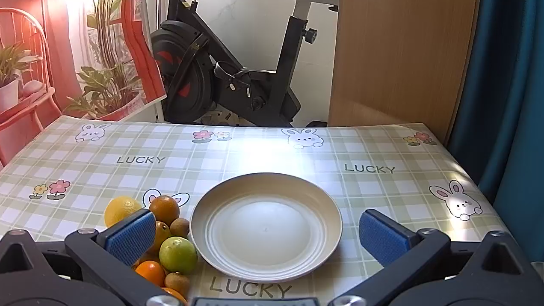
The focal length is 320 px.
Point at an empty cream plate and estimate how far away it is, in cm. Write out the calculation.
Position in the image: (266, 227)
Edges: (191, 228), (342, 228)
Apparent size = 342 - 191 = 151 px
Real size: about 19.2 cm
Distance = focal length * real size / apparent size = 320 * 19.2 / 151 = 40.7 cm
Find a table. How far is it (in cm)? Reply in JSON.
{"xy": [215, 159], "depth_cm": 56.0}
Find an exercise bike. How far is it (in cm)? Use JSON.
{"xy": [215, 45], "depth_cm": 126.8}
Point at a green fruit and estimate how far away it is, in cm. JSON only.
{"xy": [178, 253], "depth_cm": 33.2}
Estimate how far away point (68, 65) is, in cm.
101.9
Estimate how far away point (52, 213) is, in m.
0.419
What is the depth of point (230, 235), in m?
0.401
